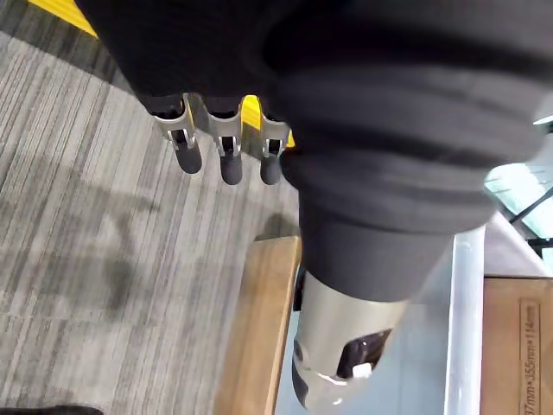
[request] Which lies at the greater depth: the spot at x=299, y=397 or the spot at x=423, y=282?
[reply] The spot at x=299, y=397.
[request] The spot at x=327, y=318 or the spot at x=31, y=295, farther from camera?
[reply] The spot at x=31, y=295.
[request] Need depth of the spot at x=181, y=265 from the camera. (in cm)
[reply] Around 53.7 cm.
